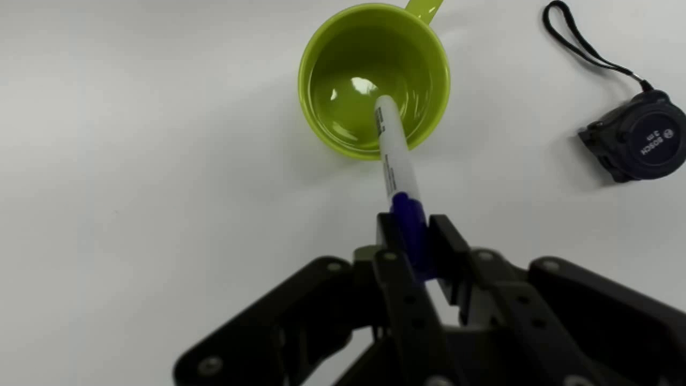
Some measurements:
[request] What's the 3D distance pixel (600,41) to pixel (529,51) (centimeters)? Format: JSON
[reply] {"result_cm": 5.7}
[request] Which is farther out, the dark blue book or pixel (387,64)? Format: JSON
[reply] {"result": null}
